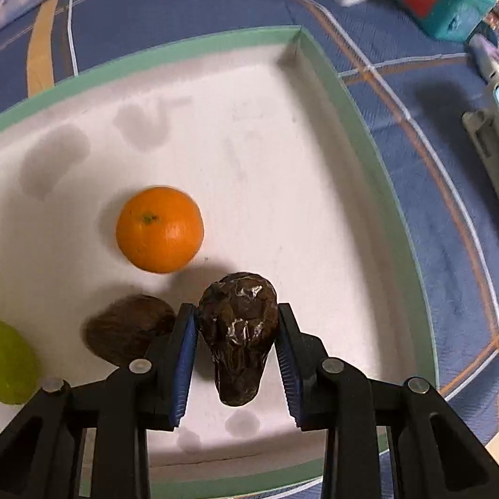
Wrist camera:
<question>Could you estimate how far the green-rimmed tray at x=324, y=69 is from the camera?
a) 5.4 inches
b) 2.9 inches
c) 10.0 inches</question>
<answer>a</answer>
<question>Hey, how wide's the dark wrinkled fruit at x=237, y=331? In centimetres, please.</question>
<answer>2.6 centimetres</answer>
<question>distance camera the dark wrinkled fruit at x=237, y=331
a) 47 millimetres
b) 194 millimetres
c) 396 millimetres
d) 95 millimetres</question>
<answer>d</answer>
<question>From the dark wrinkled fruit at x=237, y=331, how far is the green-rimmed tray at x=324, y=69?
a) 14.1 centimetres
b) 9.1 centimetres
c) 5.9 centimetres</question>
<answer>a</answer>
